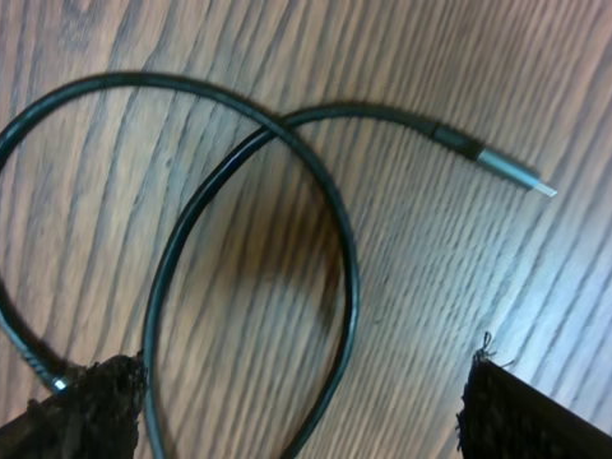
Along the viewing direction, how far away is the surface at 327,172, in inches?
It's 5.4 in away.
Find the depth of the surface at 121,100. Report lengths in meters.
The surface at 121,100 sits about 0.134 m away.
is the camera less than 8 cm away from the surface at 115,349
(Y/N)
N.
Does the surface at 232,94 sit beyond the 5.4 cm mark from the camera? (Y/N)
Y.
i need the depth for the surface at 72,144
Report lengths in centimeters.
Its depth is about 13.7 cm.
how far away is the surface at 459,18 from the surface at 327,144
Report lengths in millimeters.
About 57 mm.
